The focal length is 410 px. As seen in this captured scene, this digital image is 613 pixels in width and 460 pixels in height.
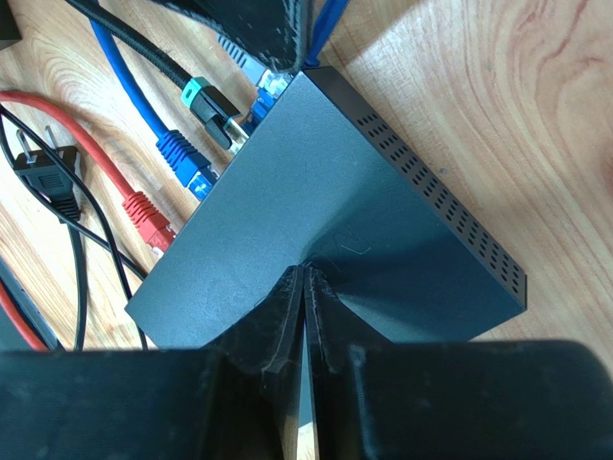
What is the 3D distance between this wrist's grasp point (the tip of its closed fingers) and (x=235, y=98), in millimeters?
78

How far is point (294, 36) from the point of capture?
11.0 cm

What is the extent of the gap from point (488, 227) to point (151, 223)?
147 millimetres

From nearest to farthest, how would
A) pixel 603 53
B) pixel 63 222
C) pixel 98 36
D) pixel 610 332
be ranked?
pixel 603 53 < pixel 610 332 < pixel 98 36 < pixel 63 222

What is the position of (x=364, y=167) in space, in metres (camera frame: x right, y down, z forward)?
(0.018, -0.019, 0.126)

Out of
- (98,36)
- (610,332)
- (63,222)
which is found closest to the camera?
(610,332)

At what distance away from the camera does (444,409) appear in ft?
0.10

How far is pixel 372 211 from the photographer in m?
0.13

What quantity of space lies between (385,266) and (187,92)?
0.320 feet

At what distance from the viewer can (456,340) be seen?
5.31 inches

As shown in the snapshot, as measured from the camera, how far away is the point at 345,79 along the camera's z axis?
0.472 ft

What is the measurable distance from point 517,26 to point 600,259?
7.7cm

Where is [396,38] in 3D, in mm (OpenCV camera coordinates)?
(29, -62, 132)

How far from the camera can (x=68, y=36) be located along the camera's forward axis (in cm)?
19.5

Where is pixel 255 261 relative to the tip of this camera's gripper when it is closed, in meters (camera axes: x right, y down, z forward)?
(-0.020, -0.005, 0.009)

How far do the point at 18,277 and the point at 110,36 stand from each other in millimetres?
225

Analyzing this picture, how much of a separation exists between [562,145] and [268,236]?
0.327ft

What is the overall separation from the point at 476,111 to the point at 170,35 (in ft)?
0.41

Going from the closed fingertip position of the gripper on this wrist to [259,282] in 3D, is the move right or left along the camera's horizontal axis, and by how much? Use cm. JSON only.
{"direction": "left", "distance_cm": 1.9}

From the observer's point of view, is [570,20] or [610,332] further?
[610,332]

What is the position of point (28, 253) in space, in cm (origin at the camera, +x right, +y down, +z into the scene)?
(-19.4, 1.6, 28.7)

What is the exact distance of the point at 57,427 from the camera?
1.19 inches

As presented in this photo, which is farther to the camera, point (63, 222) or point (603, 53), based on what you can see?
point (63, 222)

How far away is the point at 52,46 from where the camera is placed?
0.20 metres

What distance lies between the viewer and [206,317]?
0.603 feet

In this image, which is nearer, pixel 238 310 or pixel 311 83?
pixel 311 83

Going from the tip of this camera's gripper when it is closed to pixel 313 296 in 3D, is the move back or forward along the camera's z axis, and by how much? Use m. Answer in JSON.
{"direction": "back", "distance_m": 0.039}
